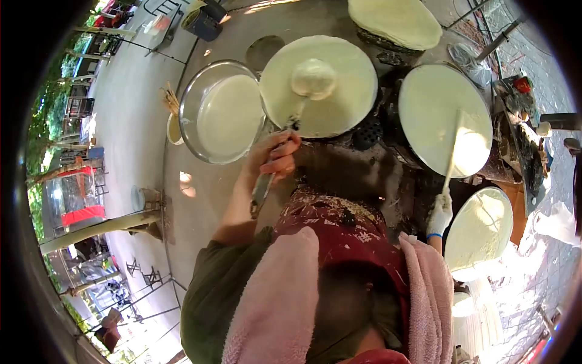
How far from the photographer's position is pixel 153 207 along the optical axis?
1.74 m

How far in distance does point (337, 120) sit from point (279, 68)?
0.893ft

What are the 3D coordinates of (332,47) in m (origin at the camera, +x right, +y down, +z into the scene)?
(0.094, -0.478, 0.468)

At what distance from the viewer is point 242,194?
31.4cm

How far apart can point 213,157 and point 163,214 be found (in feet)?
5.42

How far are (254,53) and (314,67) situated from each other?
92.4cm

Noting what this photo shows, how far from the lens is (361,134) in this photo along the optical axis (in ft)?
2.16

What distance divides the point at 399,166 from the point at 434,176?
559 mm

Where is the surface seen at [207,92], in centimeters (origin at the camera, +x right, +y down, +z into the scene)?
(-53.4, -56.3, 82.4)

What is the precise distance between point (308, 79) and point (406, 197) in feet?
3.85

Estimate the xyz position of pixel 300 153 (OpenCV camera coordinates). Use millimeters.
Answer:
(-28, -288, 1331)

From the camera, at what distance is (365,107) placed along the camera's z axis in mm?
497

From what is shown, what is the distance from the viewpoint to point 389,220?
127.6 centimetres

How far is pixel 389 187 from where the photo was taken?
1233 mm

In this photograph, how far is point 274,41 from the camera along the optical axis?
854 millimetres

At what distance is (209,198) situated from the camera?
1.64m

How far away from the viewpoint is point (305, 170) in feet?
4.37
